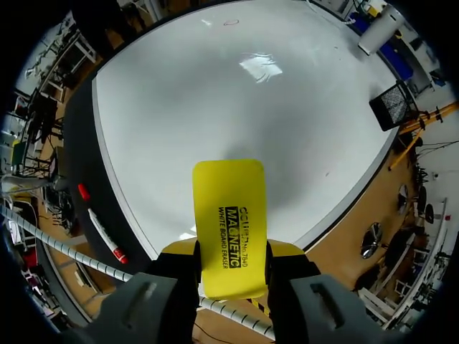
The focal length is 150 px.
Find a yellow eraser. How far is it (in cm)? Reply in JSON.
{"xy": [228, 186], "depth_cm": 9.3}
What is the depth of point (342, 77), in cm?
19.7
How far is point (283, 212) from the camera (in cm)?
18.1
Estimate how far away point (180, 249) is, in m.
0.08
